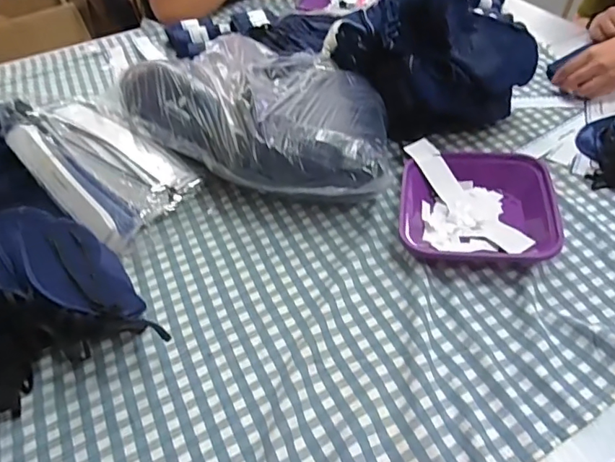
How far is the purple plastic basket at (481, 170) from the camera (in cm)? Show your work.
Endpoints: (399, 214), (560, 214)
Physical size ≈ 20.0 cm
Size in pixels = 560 - 399 = 161 px
Focal length ≈ 500 px
Depth = focal length × physical size / size in pixels = 500 × 20.0 / 161 = 62.1 cm
